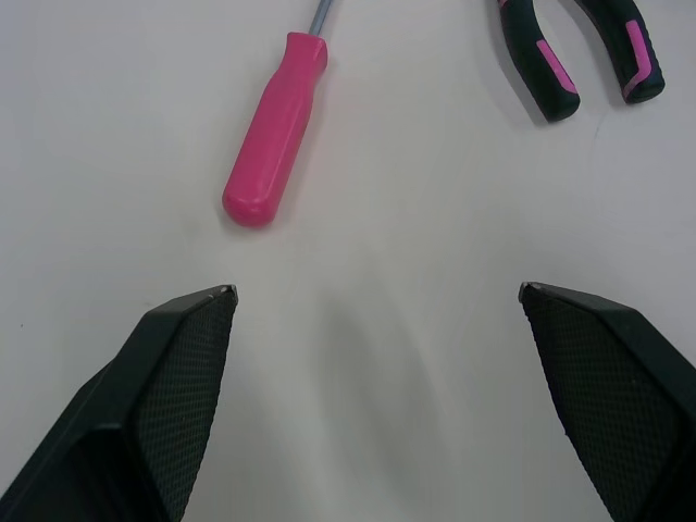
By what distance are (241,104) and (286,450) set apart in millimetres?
148

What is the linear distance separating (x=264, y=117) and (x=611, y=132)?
147mm

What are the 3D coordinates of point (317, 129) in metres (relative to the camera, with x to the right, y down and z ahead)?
(-0.013, -0.059, 0.189)

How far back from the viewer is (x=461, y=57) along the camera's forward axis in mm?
196

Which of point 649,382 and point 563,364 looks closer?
point 649,382

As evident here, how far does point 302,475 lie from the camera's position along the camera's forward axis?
0.147m

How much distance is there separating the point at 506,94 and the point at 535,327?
0.435 ft

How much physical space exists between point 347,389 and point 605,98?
167 mm

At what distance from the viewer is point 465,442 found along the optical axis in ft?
0.479

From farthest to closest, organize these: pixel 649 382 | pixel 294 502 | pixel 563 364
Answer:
pixel 294 502 → pixel 563 364 → pixel 649 382

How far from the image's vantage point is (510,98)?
0.187 metres

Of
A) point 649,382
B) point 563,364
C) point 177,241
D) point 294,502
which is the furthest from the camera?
point 177,241

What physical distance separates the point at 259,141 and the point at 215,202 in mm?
33

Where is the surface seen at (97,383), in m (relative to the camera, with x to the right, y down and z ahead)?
(-0.037, 0.018, 0.063)

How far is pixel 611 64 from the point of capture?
189mm

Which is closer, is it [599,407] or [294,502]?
[599,407]

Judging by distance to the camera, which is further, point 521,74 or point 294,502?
point 521,74

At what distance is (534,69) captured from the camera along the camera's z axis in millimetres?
180

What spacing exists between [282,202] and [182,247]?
0.147ft

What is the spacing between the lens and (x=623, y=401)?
2.58 inches

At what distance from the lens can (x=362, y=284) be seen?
16.7 cm

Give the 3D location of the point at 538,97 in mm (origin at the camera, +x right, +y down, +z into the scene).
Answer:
(84, -72, 182)

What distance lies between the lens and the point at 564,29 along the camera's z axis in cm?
19.6
